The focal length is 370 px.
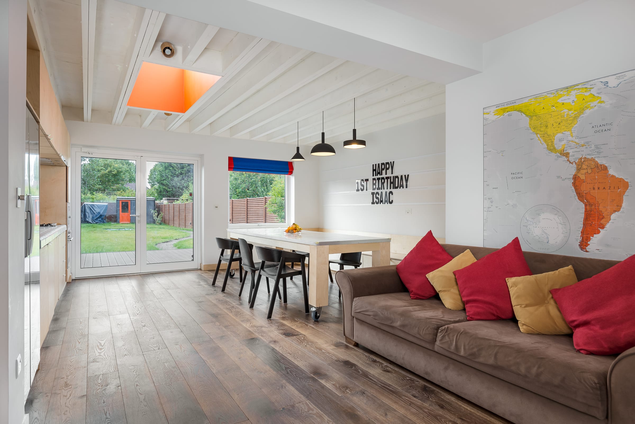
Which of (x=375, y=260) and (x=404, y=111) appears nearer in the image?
(x=375, y=260)

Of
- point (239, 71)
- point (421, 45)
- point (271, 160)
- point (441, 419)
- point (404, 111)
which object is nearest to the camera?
point (441, 419)

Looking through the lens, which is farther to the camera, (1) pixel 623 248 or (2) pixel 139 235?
(2) pixel 139 235

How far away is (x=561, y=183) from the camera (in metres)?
2.58

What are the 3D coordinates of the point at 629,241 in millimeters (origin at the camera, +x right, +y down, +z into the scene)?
(1923, 183, 2283)

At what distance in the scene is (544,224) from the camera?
106 inches

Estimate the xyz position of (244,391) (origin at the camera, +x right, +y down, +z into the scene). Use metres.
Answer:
(-0.44, 1.08, 2.23)

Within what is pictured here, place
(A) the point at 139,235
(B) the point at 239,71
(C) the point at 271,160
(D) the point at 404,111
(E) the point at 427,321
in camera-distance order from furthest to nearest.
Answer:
(C) the point at 271,160, (A) the point at 139,235, (D) the point at 404,111, (B) the point at 239,71, (E) the point at 427,321

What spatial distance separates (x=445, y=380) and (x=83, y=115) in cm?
588

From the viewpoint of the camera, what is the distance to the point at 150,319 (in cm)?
368

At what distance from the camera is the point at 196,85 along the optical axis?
4520 millimetres

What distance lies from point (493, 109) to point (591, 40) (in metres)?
0.74

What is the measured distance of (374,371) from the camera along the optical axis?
2496mm

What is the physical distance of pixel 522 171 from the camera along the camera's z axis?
110 inches

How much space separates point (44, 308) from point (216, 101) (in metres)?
3.17

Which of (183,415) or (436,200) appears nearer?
(183,415)

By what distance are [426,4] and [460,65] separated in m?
0.66

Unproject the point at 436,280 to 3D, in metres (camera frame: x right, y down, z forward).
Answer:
(0.88, 0.51, 2.73)

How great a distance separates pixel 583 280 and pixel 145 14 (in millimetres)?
3202

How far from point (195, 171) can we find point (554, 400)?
243 inches

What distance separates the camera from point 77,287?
5.13 m

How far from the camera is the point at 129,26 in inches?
120

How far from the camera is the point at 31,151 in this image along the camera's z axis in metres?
2.15
